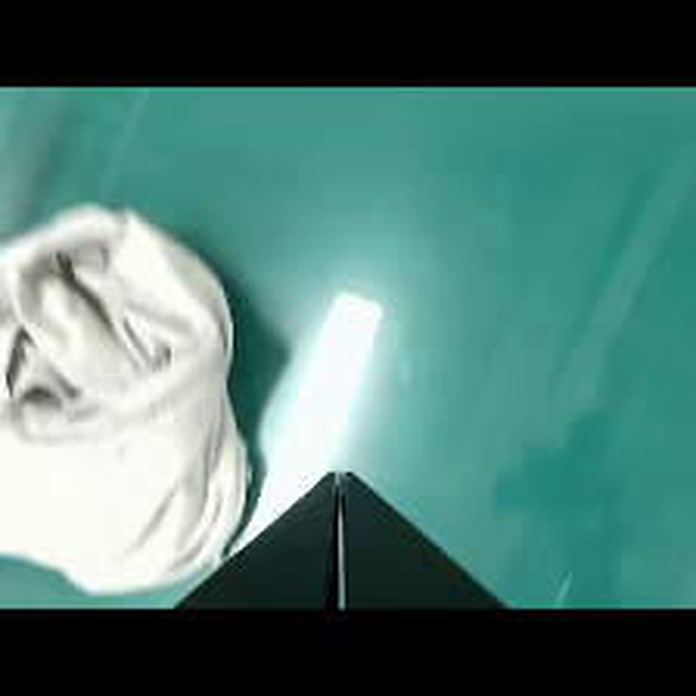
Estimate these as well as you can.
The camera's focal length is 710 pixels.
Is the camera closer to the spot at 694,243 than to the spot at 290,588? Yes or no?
No

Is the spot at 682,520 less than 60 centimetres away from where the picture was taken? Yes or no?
Yes

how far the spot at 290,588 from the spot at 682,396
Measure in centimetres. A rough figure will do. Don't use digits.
Thirty-five centimetres

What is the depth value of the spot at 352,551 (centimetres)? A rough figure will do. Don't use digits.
Thirteen centimetres

